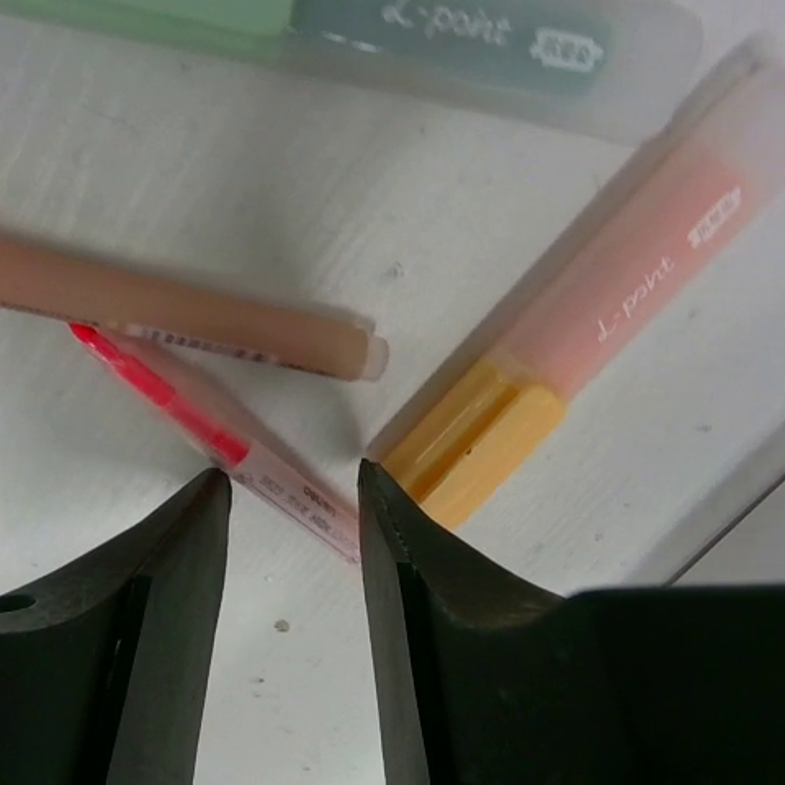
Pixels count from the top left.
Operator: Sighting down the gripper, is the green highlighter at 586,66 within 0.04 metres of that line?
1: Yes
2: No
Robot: 2
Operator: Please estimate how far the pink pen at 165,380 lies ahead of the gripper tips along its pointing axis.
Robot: 0.005 metres
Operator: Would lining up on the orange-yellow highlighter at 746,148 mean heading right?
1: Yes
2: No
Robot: 1
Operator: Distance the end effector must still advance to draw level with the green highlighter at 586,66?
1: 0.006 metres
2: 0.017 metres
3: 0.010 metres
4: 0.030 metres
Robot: 4
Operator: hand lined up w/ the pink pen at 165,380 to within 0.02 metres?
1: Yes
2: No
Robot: 2
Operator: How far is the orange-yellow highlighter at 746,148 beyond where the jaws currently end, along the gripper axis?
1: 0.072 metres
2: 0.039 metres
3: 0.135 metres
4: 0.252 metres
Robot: 2
